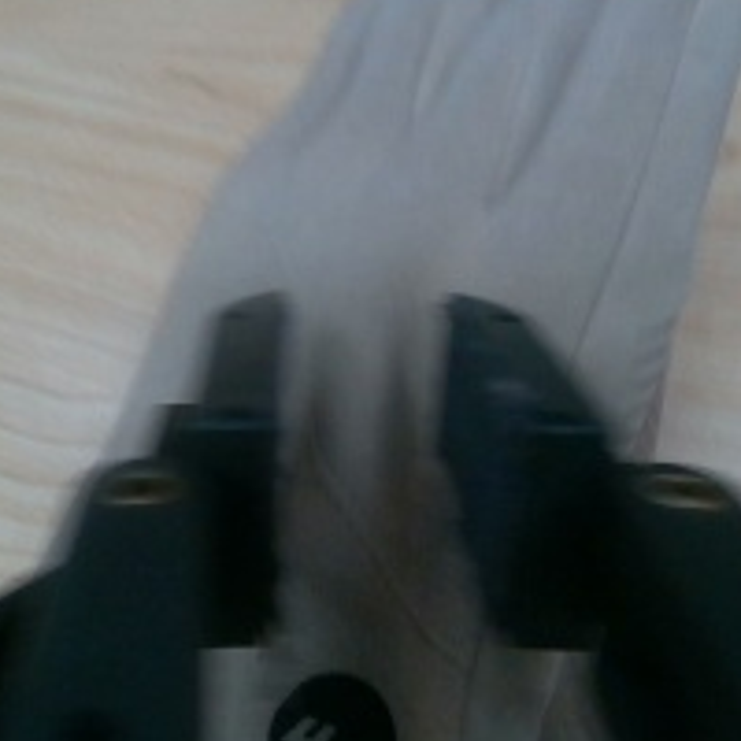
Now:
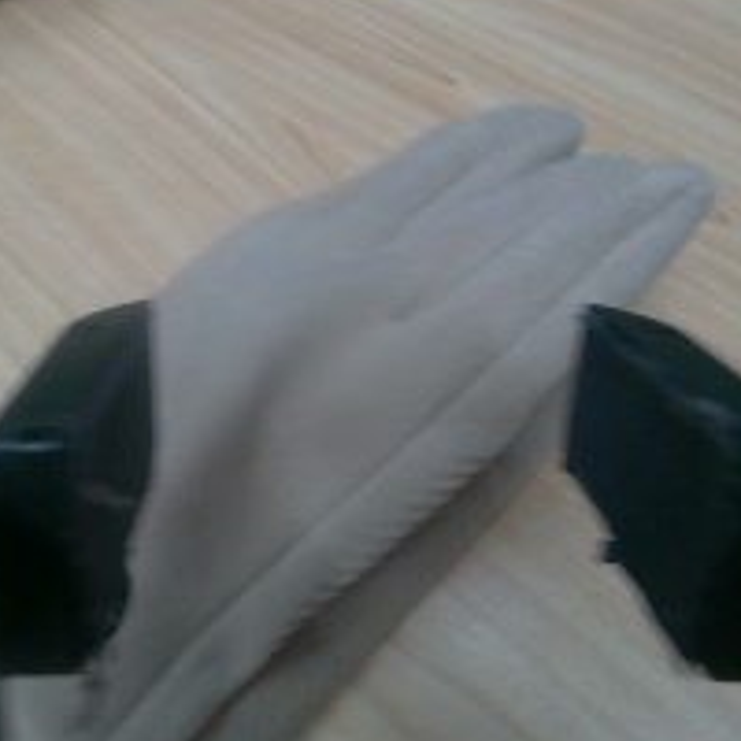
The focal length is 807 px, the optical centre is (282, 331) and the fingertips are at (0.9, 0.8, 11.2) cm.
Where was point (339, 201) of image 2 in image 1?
[320, 111]
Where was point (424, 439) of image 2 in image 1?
[602, 320]
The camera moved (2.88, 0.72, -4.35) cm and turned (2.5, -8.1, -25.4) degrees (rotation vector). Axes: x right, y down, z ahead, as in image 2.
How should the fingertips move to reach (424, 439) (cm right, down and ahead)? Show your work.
Same point in image 1: (602, 320)
Lens distortion: small
With the camera's turn undone = (602, 320) rotated by (-2.5, 8.1, 25.4) degrees = (704, 529)
Disparity in x = 704 − 424 = 280 px
Pixels from centre = 704 − 282 = 422 px
Depth = (focal length × move right − pixels from centre × move ahead) / disparity = (807 × 2.88 − 422 × (-4.35)) / 280 = (2324.16 − (-1835.7)) / 280 = 4159.86 / 280 = 14.9 cm
Right of the camera = (x − centre x) × depth / focal length = (424 − 282) × 14.9 / 807 = 2.6 cm
Down from the camera = (y − centre y) × depth / focal length = (439 − 331) × 14.9 / 807 = 2.0 cm
From the fingertips = (right, down, depth) − fingertips = (2.6, 2.0, 14.9) − (0.9, 0.8, 11.2) = (1.7, 1.2, 3.7) cm
Would the fingertips close on that exact spot? no
